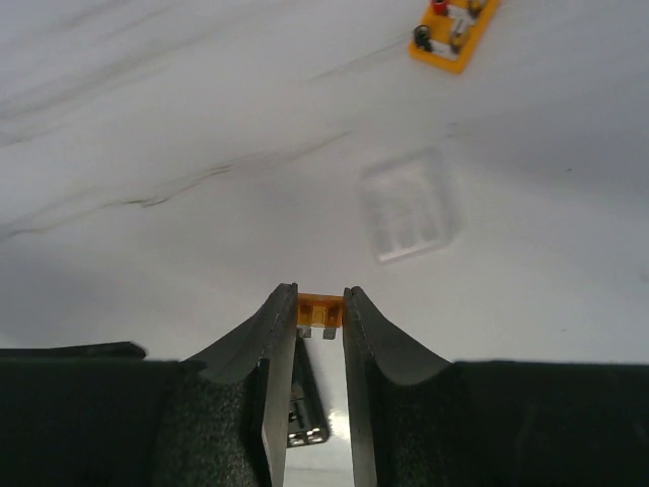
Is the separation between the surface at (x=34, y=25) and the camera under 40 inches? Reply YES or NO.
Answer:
YES
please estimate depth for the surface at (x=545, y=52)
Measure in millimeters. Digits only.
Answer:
245
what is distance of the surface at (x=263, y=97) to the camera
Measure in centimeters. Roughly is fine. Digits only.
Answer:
31
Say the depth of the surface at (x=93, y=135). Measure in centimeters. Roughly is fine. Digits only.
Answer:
38
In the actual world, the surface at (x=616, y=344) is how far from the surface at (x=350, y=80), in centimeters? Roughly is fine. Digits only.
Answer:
24
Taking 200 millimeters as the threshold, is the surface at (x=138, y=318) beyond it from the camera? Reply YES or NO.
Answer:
YES
